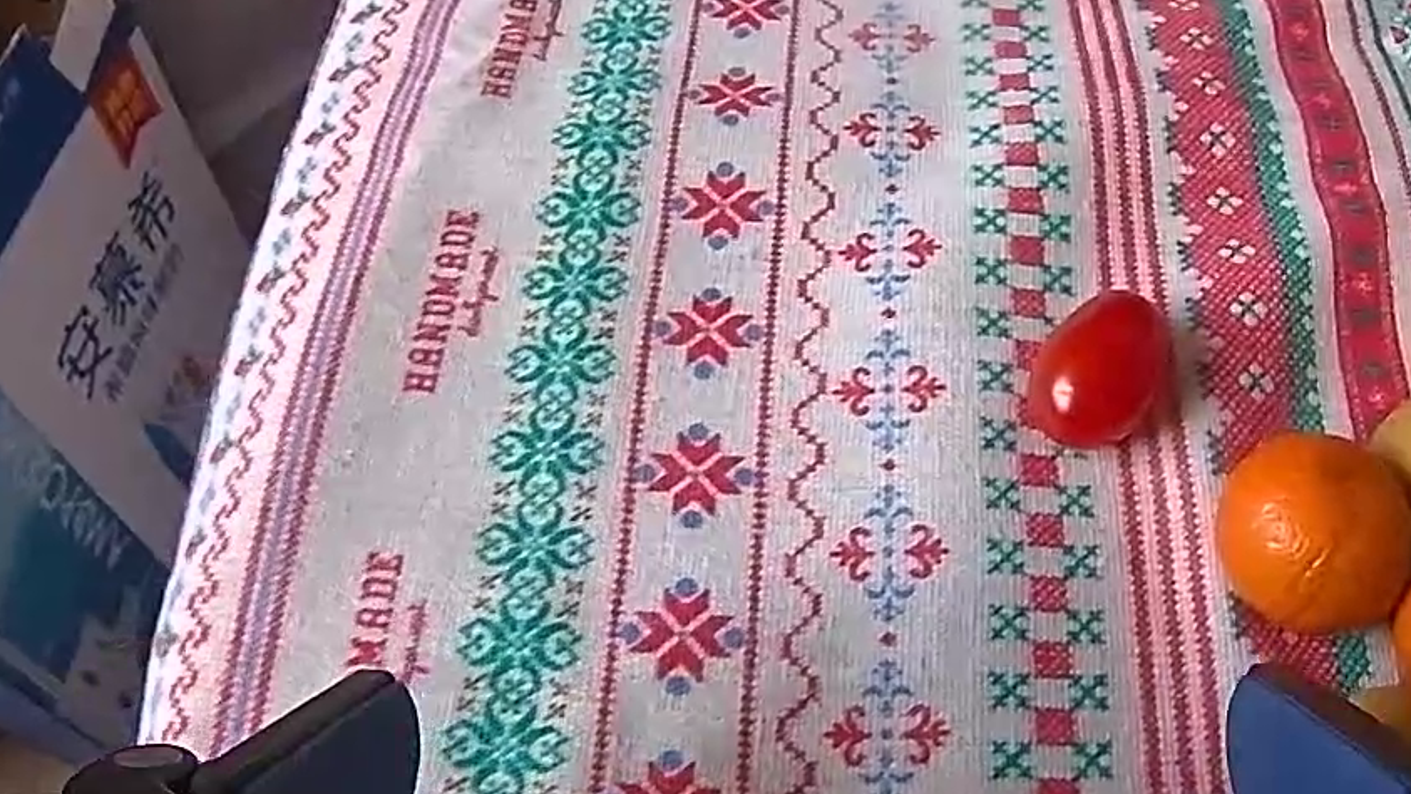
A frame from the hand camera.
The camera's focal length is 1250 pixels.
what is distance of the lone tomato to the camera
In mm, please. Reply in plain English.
203 millimetres.
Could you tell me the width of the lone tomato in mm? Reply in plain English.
Roughly 22 millimetres.
